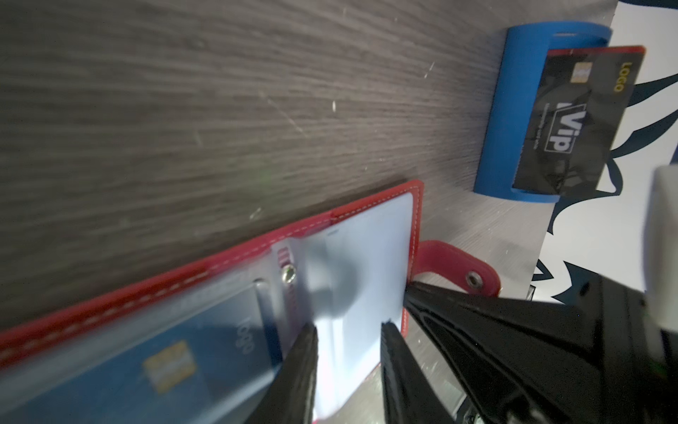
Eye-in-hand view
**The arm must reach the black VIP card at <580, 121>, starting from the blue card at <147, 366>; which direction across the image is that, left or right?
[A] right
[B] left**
[A] right

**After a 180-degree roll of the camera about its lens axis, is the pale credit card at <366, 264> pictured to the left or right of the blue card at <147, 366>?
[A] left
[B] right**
[A] left

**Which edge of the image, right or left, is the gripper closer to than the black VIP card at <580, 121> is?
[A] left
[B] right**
[A] left

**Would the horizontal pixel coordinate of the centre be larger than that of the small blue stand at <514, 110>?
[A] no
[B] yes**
[A] no

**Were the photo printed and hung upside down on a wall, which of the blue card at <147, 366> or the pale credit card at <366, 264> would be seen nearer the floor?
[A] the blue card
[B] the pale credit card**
[B] the pale credit card

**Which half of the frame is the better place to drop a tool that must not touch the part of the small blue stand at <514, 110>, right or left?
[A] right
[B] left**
[B] left

